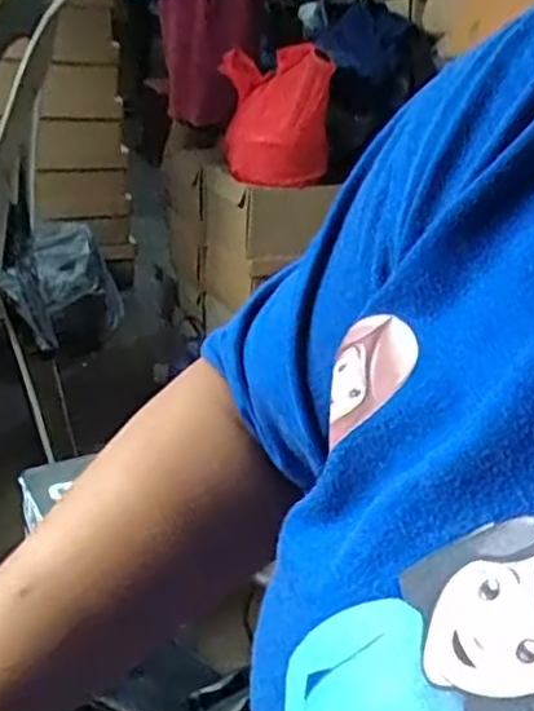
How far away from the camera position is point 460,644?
0.523 feet

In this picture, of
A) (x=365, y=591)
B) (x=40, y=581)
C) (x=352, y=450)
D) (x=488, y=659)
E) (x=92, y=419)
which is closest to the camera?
(x=488, y=659)

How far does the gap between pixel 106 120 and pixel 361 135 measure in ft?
3.291

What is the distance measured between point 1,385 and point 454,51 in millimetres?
1042

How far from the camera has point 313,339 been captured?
28.8 centimetres

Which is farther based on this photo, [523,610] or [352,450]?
[352,450]

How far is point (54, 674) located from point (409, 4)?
1.187m

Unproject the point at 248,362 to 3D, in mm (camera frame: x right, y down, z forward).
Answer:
(-8, 3, 331)

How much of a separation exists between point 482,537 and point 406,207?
104mm

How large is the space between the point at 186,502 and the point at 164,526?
0.047 ft

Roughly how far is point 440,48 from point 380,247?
0.911 meters

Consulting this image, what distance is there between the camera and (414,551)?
177mm

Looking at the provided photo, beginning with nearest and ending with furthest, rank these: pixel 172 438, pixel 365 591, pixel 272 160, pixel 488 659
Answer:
pixel 488 659
pixel 365 591
pixel 172 438
pixel 272 160

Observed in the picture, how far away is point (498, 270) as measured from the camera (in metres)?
0.202

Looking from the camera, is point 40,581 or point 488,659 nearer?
point 488,659

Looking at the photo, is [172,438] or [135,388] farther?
[135,388]

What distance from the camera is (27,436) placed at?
140.4 cm

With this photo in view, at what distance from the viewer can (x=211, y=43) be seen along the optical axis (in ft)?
4.887

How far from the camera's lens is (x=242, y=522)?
12.77 inches

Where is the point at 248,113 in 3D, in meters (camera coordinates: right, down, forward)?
(-0.025, -0.339, 1.079)

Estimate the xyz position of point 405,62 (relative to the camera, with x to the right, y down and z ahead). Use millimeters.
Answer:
(220, -464, 1214)

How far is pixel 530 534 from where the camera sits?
165mm

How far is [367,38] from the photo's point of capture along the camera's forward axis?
45.43 inches
